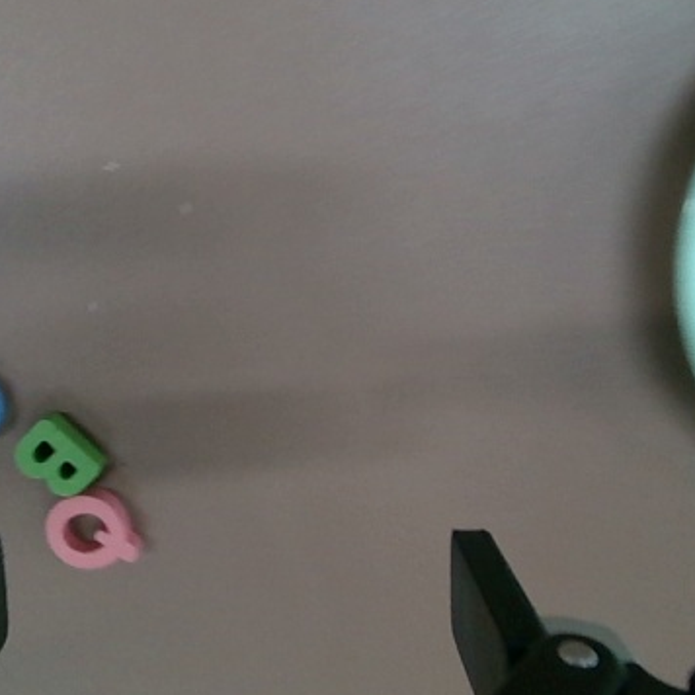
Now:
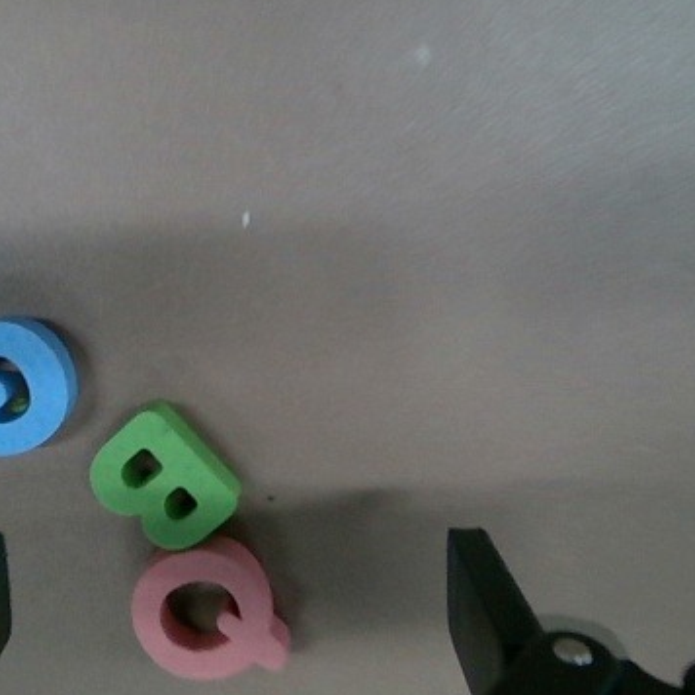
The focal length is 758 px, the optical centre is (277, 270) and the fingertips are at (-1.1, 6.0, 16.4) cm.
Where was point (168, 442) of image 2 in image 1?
[58, 437]
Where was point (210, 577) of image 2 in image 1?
[88, 511]
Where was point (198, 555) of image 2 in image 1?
[80, 498]
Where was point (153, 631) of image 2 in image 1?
[59, 543]
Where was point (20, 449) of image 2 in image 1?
out of view
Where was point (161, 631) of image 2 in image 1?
[63, 543]
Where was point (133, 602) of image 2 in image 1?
[45, 528]
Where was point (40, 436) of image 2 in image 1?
out of view
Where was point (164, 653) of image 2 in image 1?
[67, 555]
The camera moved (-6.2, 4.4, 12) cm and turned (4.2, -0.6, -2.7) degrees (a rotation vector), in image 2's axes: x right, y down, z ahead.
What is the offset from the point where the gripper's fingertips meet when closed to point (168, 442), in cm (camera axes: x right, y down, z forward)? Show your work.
Match in image 1: (58, 437)
Lens distortion: small
Corrected for the turn = (58, 437) rotated by (-4.2, 0.6, 2.7) degrees = (54, 485)
Parallax in x = 54 - 168 = -114 px
Pixels from centre = 54 - 277 = -223 px
Depth = (focal length * move right - pixels from centre * move ahead) / parallax = (758 * (-6.2) - (-223) * 12) / (-114) = (-4699.6 - (-2676)) / (-114) = -2023.6 / (-114) = 17.8 cm
Right of the camera = (x - centre x) * depth / focal length = (168 - 277) * 17.8 / 758 = -2.6 cm
Down from the camera = (y - centre y) * depth / focal length = (442 - 270) * 17.8 / 758 = 4.0 cm
Offset = (right, down, depth) - fingertips = (-2.6, 4.0, 17.8) - (-1.1, 6.0, 16.4) = (-1.5, -2.0, 1.4) cm
Between the fingers? no
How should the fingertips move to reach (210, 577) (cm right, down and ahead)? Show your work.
Match in image 1: (88, 511)
Lens distortion: small
Corrected for the turn = (88, 511) rotated by (-4.2, 0.6, 2.7) degrees = (79, 564)
Parallax in x = 79 - 210 = -131 px
Pixels from centre = 79 - 277 = -198 px
Depth = (focal length * move right - pixels from centre * move ahead) / parallax = (758 * (-6.2) - (-198) * 12) / (-131) = (-4699.6 - (-2376)) / (-131) = -2323.6 / (-131) = 17.7 cm
Right of the camera = (x - centre x) * depth / focal length = (210 - 277) * 17.7 / 758 = -1.6 cm
Down from the camera = (y - centre y) * depth / focal length = (577 - 270) * 17.7 / 758 = 7.2 cm
Offset = (right, down, depth) - fingertips = (-1.6, 7.2, 17.7) - (-1.1, 6.0, 16.4) = (-0.5, 1.2, 1.3) cm
Between the fingers? maybe
